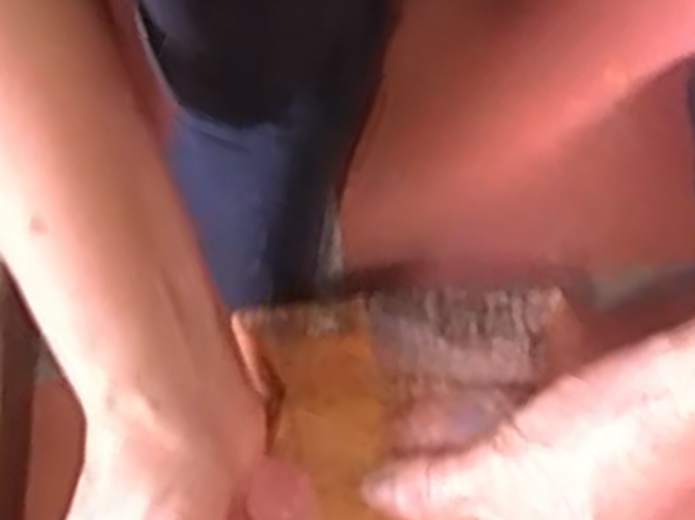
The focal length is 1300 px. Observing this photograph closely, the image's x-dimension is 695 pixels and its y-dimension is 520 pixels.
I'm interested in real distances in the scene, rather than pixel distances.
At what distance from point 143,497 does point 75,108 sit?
0.115 metres

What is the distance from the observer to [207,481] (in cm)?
39.0

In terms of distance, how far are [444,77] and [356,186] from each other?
2.40 inches

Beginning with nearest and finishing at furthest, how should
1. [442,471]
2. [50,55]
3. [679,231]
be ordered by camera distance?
[50,55] → [442,471] → [679,231]

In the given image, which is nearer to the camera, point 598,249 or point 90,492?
point 90,492

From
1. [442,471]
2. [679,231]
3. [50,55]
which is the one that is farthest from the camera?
[679,231]

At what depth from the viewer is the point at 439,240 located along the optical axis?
1.748ft

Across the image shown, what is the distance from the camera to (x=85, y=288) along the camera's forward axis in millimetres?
370

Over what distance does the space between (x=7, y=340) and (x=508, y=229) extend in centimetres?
20.2

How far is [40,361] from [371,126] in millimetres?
163

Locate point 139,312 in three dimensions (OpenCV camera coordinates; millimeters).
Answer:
(-59, 15, 376)

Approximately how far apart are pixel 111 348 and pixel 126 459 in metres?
0.034

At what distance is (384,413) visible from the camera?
16.94 inches

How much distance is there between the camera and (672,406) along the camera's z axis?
0.352 meters

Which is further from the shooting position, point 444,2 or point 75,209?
point 444,2

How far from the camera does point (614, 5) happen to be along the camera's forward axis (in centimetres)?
54.7

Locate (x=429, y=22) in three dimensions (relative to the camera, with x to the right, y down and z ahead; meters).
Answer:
(0.035, -0.102, 0.552)

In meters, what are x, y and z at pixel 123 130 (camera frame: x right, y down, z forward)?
(-0.064, -0.037, 0.376)

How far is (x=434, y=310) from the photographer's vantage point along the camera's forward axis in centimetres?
42.2

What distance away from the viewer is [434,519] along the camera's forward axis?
0.414 metres

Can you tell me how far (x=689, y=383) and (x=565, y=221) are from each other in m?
0.186

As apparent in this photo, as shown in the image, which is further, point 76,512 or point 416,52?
point 416,52

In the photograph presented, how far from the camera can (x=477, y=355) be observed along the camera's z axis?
1.374 ft
